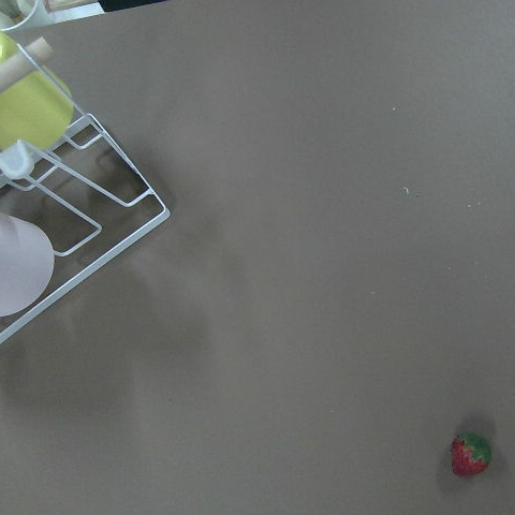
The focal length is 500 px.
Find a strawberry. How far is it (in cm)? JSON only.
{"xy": [470, 451], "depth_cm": 39.3}
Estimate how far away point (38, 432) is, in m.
0.425
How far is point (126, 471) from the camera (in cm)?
41.7
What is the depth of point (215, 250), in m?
0.463
